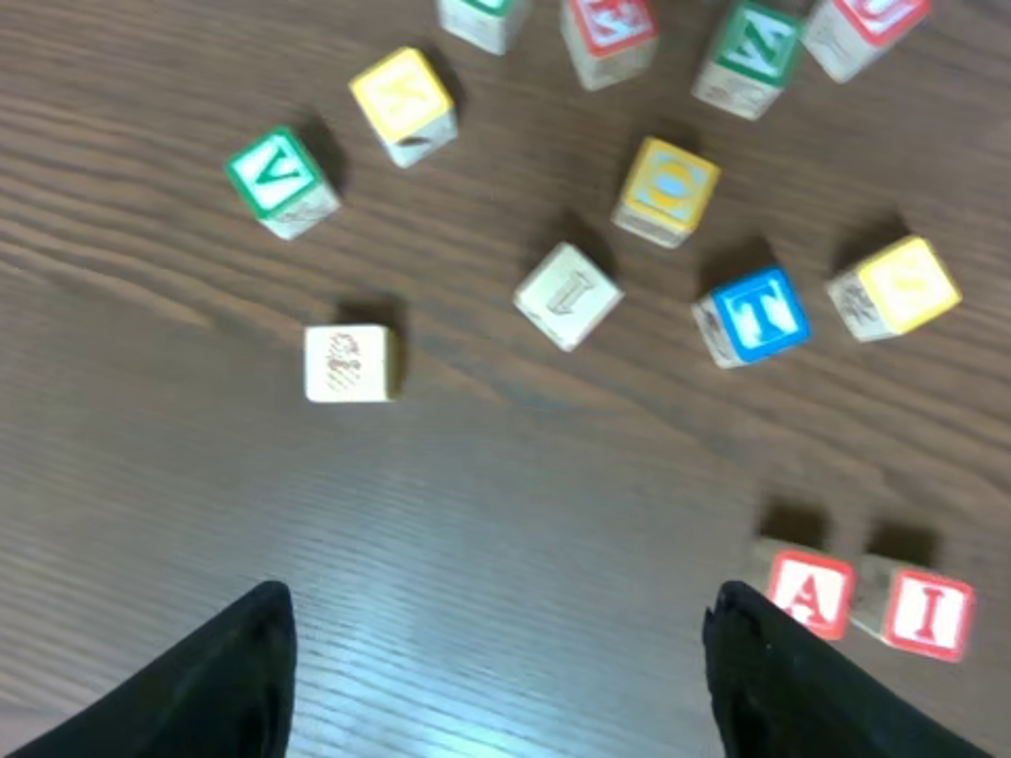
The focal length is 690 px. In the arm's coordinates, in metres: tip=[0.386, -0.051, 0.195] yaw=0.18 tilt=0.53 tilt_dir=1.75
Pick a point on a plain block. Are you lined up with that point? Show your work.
Plain block: at (567, 295)
Spot straight below the gripper: (491, 490)
Offset right in the picture ≈ 0.029 m
Offset up in the picture ≈ 0.080 m
Picture right, in the arm's axes = (cos(yaw), sin(yaw)) = (cos(0.18), sin(0.18)) = (0.984, 0.179)
Picture up, in the arm's axes = (-sin(yaw), cos(yaw)) = (-0.179, 0.984)
Move = offset right × picture right + offset up × picture up = 0.029 × (0.984, 0.179) + 0.080 × (-0.179, 0.984) = (0.014, 0.084) m
Goal = tip + move = (0.386, -0.051) + (0.014, 0.084) = (0.400, 0.033) m
Distance to move = √(0.014² + 0.084²) = 0.085 m
Lined up (within 0.02 m)? 0.085 ≥ 0.02, so no
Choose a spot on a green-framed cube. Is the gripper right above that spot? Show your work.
Green-framed cube: at (276, 177)
Spot straight below the gripper: (491, 490)
Offset right in the picture ≈ -0.088 m
Offset up in the picture ≈ 0.127 m
Picture right, in the arm's axes = (cos(yaw), sin(yaw)) = (cos(0.18), sin(0.18)) = (0.984, 0.179)
Picture up, in the arm's axes = (-sin(yaw), cos(yaw)) = (-0.179, 0.984)
Move = offset right × picture right + offset up × picture up = -0.088 × (0.984, 0.179) + 0.127 × (-0.179, 0.984) = (-0.109, 0.109) m
Goal = tip + move = (0.386, -0.051) + (-0.109, 0.109) = (0.277, 0.058) m
Distance to move = √((-0.109)² + 0.109²) = 0.154 m
Lined up (within 0.02 m)? 0.154 ≥ 0.02, so no
